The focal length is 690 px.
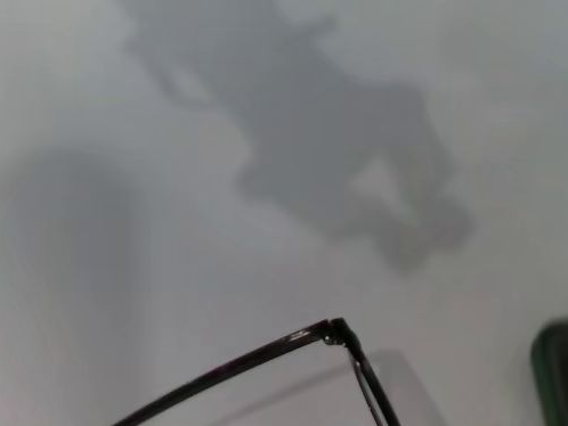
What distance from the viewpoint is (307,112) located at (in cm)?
30.6

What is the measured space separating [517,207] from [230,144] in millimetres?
123

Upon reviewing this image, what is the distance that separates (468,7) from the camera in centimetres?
32.6

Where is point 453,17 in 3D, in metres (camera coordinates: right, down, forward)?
(0.079, -0.092, 0.324)

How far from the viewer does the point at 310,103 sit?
308mm

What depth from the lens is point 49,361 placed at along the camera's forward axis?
26.9 centimetres

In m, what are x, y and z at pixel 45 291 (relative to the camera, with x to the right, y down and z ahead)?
(-0.097, 0.032, 0.281)

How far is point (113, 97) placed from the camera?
31.8 cm

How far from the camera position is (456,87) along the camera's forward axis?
0.307 metres

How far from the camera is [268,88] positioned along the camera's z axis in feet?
1.028

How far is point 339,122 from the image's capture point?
303mm

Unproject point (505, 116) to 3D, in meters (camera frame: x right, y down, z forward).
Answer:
(0.095, -0.042, 0.299)

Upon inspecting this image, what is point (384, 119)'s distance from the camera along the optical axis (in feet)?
0.991
